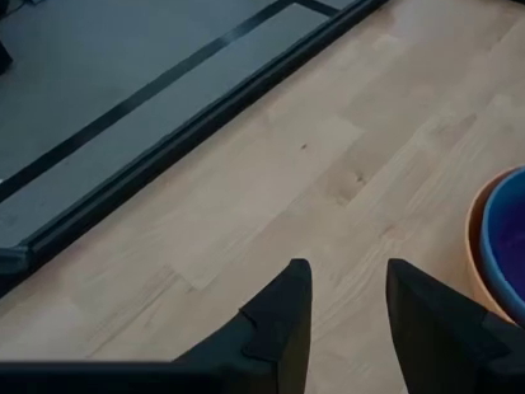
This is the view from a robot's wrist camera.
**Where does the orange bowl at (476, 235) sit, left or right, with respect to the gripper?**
right

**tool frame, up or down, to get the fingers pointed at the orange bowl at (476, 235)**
down

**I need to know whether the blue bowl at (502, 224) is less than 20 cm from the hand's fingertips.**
nope

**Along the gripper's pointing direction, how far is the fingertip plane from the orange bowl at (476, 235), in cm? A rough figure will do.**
19 cm

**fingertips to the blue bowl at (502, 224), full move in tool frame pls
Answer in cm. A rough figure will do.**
right 15 cm / down 7 cm / forward 22 cm

